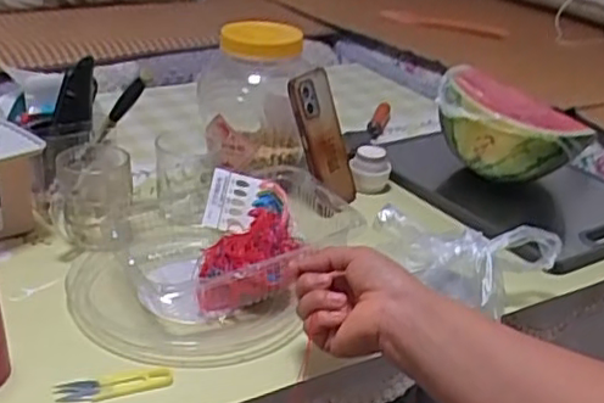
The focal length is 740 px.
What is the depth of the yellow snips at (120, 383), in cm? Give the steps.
Endpoints: (54, 396), (173, 376)
Real size ~ 9.9 cm
Size in pixels = sqrt((173 - 54)**2 + (396 - 376)**2) = 121 px
Distance from the camera = focal length * real size / size in pixels = 740 * 9.9 / 121 = 60.5 cm
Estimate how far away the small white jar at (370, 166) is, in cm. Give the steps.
Endpoints: (370, 144), (370, 194)
Real size ~ 6.5 cm
Size in pixels = 194 - 144 = 50 px
Distance from the camera = focal length * real size / size in pixels = 740 * 6.5 / 50 = 96.2 cm
